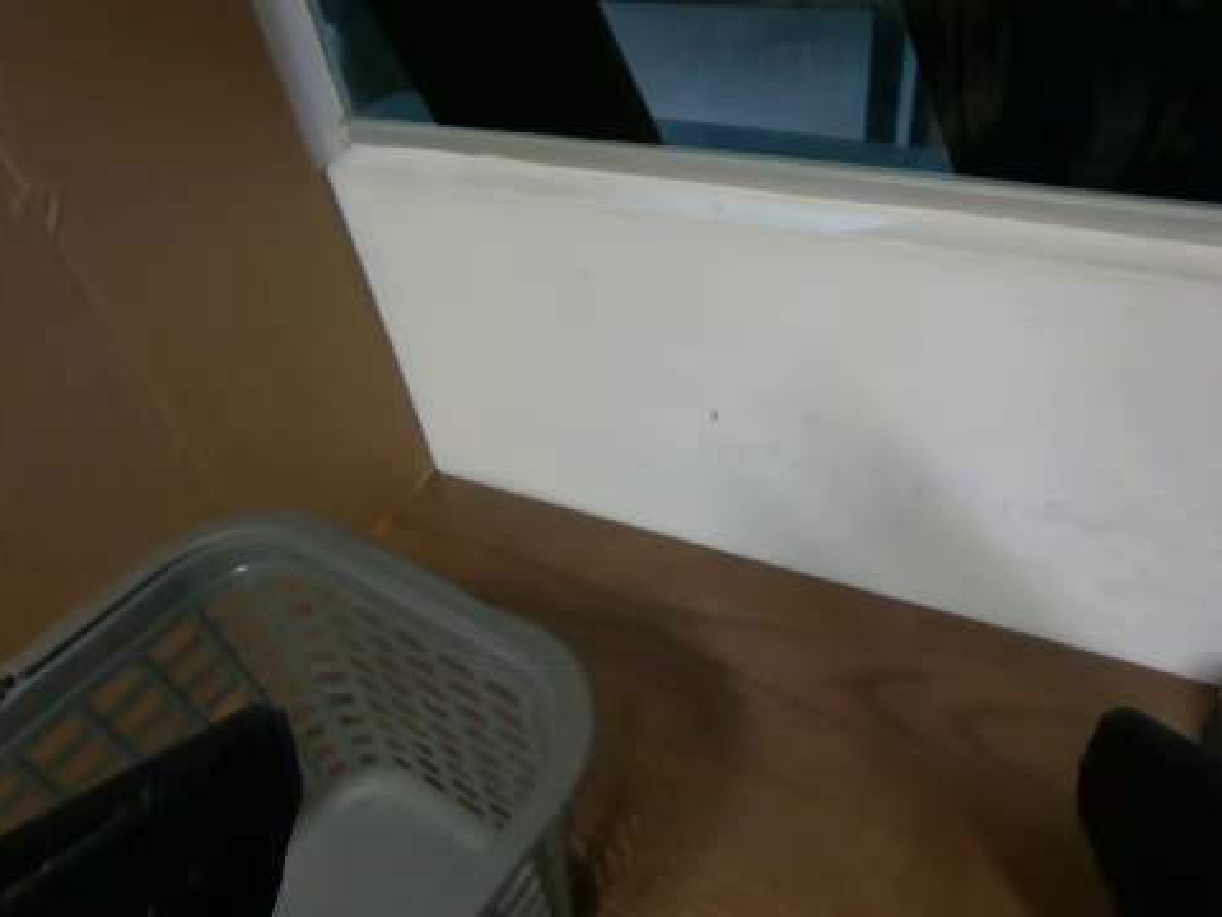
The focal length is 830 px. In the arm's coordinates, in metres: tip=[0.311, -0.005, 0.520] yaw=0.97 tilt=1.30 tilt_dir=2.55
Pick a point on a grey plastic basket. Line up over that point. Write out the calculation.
Grey plastic basket: at (431, 691)
Where the gripper would land: below the image
Offset right in the image ≈ -0.168 m
Offset up in the image ≈ 0.235 m
Image right, in the arm's axes = (cos(yaw), sin(yaw)) = (cos(0.97), sin(0.97)) = (0.565, 0.825)
Image up, in the arm's axes = (-sin(yaw), cos(yaw)) = (-0.825, 0.565)
Move = offset right · image right + offset up · image up = -0.168 · (0.565, 0.825) + 0.235 · (-0.825, 0.565) = (-0.289, -0.006) m
Goal = tip + move = (0.311, -0.005) + (-0.289, -0.006) = (0.022, -0.011) m
Length of the move = √((-0.289)² + (-0.006)²) = 0.289 m
Already lined up (within 0.02 m)? 0.289 ≥ 0.02, so no
